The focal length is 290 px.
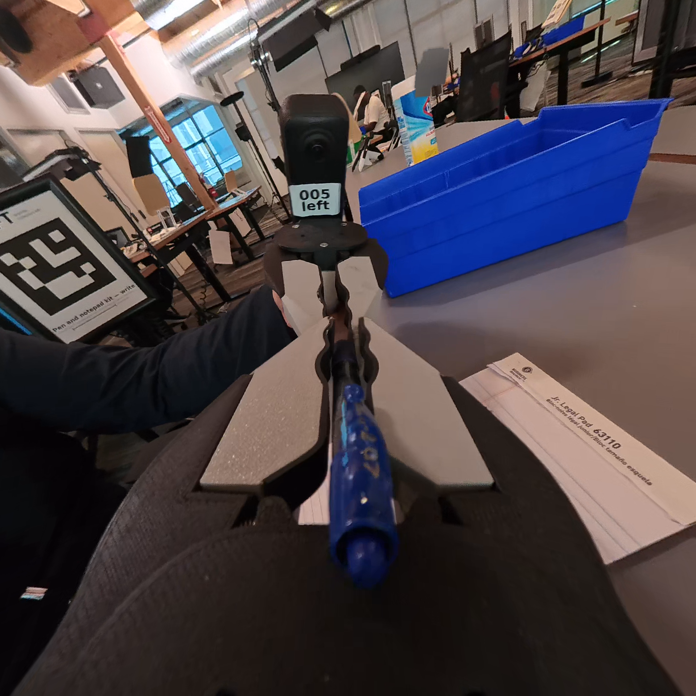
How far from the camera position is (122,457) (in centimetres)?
166.2

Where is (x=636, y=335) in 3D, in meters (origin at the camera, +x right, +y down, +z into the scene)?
(0.206, -0.009, 0.208)

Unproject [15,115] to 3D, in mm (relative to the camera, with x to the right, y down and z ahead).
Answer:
(-3792, -2655, 3329)

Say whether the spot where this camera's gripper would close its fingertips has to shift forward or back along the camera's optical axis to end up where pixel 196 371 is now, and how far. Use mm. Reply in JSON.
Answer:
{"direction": "forward", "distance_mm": 199}

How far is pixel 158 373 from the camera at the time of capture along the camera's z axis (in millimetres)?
373

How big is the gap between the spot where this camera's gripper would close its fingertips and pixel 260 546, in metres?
0.114

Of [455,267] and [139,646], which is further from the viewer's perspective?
[455,267]

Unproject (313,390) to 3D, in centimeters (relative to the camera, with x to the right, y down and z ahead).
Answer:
(-1.1, 1.3, 9.0)

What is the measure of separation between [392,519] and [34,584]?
1.326 ft

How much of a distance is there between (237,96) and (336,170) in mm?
5766

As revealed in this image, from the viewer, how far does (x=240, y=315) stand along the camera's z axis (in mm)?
331

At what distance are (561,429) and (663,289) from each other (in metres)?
0.161

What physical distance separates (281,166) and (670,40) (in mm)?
4104

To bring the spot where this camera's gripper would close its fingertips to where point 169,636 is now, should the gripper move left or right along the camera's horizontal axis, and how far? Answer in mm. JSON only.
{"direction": "left", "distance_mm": 24}

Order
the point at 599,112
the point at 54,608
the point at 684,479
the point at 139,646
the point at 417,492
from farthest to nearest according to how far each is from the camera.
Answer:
the point at 599,112
the point at 54,608
the point at 684,479
the point at 417,492
the point at 139,646

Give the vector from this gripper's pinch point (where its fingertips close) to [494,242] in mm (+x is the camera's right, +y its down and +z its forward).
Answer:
(165, -104, 175)

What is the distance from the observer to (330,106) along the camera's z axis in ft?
0.608

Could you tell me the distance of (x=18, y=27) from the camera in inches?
127.03

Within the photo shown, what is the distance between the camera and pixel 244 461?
0.223ft

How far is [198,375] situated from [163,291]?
73.05 inches

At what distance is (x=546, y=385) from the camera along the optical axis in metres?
0.204

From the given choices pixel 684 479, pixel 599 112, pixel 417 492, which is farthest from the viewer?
pixel 599 112

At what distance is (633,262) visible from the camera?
0.867 feet

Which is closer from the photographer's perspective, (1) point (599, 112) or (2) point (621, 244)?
(2) point (621, 244)

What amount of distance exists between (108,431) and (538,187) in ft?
1.895

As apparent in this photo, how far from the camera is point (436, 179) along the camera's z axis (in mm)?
460
